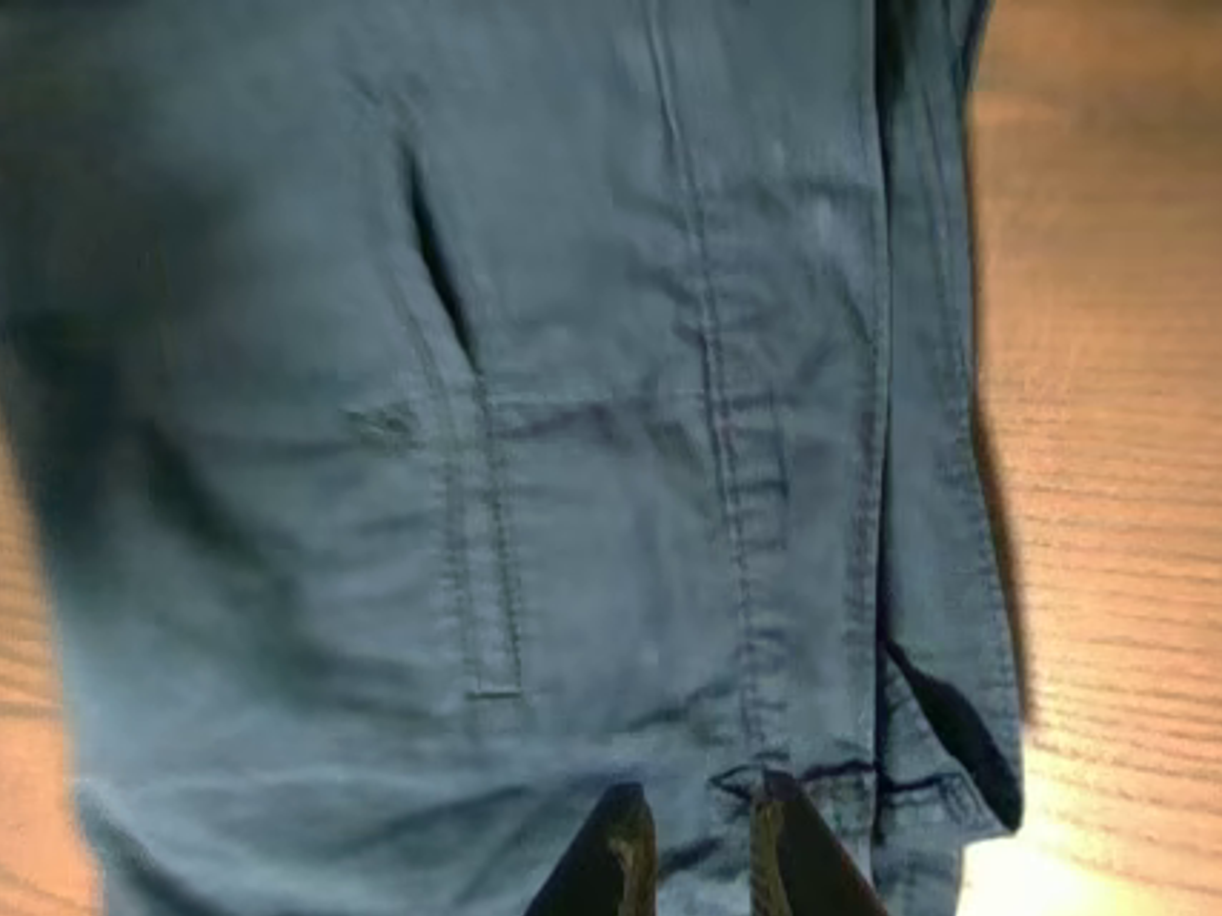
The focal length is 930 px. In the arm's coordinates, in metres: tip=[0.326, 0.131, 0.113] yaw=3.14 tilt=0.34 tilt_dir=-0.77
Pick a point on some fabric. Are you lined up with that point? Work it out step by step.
Fabric: pixel (470, 284)
Where the gripper would land: (832, 566)
Error right in the image ≈ -0.088 m
Error up in the image ≈ 0.063 m
Image right, in the arm's axes = (cos(yaw), sin(yaw)) = (cos(3.14), sin(3.14)) = (-1.000, 0.002)
Image up, in the arm's axes = (-sin(yaw), cos(yaw)) = (-0.002, -1.000)
Move = error right × image right + error up × image up = -0.088 × (-1.000, 0.002) + 0.063 × (-0.002, -1.000) = (0.088, -0.063) m
Target = tip + move = (0.326, 0.131) + (0.088, -0.063) = (0.414, 0.068) m
Distance to move = √(0.088² + (-0.063)²) = 0.108 m
Lined up (within 0.02 m)? 0.108 ≥ 0.02, so no
